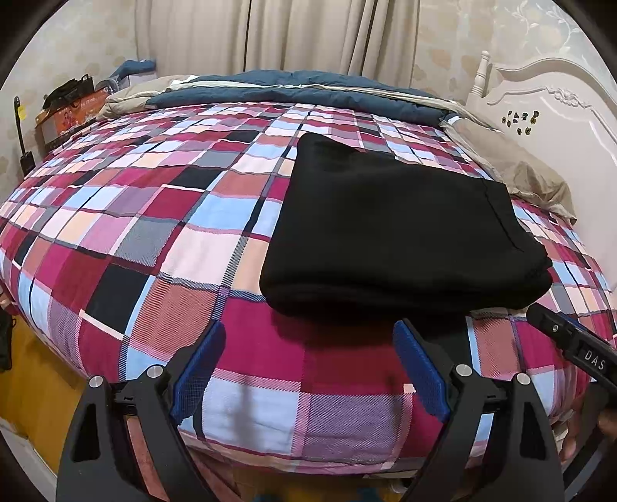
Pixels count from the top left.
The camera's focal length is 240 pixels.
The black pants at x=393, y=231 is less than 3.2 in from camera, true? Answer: no
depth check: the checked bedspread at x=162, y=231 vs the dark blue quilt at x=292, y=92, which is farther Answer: dark blue quilt
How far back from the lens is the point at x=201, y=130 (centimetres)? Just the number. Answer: 43.7
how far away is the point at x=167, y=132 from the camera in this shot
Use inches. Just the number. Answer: 17.2
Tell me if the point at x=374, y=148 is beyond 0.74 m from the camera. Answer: no
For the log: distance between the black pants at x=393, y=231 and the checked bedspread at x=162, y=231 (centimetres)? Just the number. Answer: 20.9
